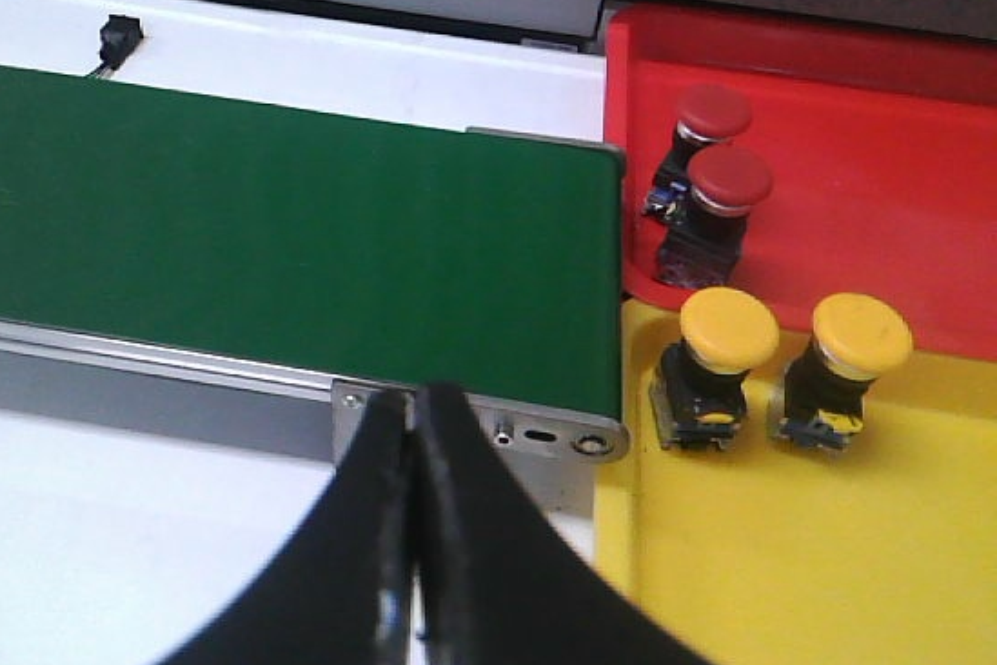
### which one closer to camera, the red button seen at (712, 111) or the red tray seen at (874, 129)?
Pretty sure it's the red button.

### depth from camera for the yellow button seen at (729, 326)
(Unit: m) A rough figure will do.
It's about 0.35 m away.

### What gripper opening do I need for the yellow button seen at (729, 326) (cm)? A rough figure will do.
It measures about 4 cm.

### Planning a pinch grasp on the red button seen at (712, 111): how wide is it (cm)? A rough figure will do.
Around 3 cm, I'd say.

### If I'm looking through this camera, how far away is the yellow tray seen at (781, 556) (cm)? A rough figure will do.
Around 37 cm.

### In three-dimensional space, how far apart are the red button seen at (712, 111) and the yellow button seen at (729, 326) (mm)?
I'd say 133 mm.

